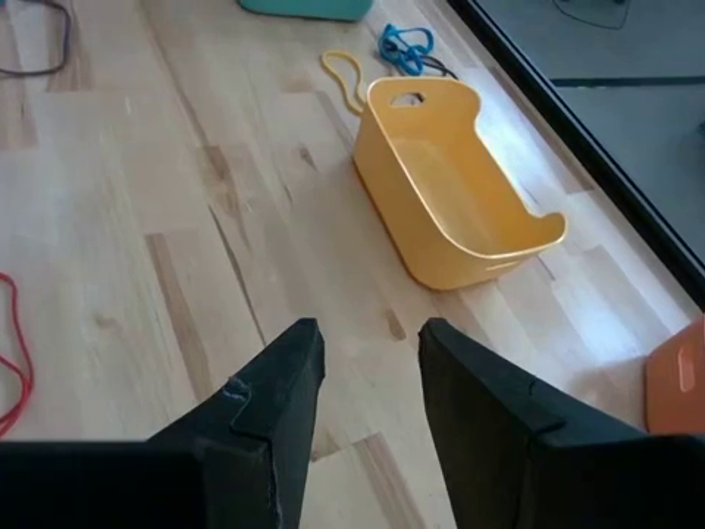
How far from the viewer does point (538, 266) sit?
1.231 feet

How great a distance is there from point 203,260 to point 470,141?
225 mm

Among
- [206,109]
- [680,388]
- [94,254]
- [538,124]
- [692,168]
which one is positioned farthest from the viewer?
[692,168]

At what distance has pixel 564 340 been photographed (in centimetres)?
34.3

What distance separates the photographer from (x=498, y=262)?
290 millimetres

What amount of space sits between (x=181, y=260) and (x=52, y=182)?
0.302 feet

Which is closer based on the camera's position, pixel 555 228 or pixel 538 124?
pixel 555 228

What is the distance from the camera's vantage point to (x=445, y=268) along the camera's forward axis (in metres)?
0.295

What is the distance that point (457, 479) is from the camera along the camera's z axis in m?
0.086

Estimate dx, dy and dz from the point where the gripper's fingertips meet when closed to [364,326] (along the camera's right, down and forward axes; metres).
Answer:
(0.001, 0.021, 0.186)

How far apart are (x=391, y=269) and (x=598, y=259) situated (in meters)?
0.193

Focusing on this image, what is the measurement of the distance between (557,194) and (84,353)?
15.27 inches

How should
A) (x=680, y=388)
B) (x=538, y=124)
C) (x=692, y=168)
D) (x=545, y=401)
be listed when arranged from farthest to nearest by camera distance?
1. (x=692, y=168)
2. (x=538, y=124)
3. (x=680, y=388)
4. (x=545, y=401)

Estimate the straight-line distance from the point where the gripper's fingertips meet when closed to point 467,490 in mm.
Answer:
37

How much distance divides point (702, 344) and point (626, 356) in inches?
2.33

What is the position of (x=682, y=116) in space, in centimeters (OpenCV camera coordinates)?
(175.5, -78.7, 259.4)

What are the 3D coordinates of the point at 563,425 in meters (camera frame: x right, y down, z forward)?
(0.027, 0.021, 0.063)

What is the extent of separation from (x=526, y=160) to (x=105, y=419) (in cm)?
39.3

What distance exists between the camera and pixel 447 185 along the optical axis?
385 millimetres

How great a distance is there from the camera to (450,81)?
1.192 feet

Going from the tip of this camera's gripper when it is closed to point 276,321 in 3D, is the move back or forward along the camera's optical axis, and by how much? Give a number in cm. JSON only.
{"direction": "forward", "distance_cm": 16.9}

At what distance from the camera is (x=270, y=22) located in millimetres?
434

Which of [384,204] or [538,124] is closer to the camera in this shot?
[384,204]

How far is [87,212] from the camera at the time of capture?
0.905ft

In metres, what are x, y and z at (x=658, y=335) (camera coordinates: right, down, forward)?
(0.236, 0.055, 0.377)

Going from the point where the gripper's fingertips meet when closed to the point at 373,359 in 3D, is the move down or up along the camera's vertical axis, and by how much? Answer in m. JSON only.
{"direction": "down", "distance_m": 0.039}

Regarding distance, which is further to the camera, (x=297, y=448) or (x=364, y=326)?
(x=364, y=326)
